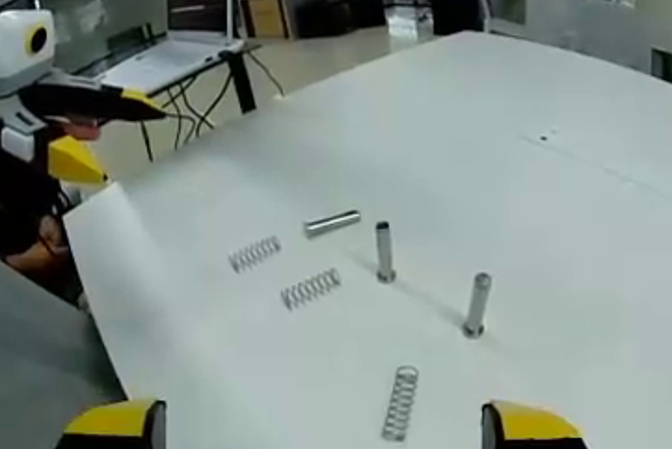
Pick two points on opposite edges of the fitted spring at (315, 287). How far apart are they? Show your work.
True size ≈ 5.5 cm
Endpoints: (283, 302), (339, 276)
Size in the image = √((339 - 283)² + (302 - 276)²) = 62 px
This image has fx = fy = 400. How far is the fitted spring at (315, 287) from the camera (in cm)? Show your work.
Depth = focal length · true size / size in the image = 400 · 5.5 / 62 = 35.5 cm
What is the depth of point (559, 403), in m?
0.219
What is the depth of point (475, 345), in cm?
27.2
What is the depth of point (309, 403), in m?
0.263
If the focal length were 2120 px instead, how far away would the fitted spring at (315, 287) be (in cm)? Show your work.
Depth = focal length · true size / size in the image = 2120 · 5.5 / 62 = 188.1 cm
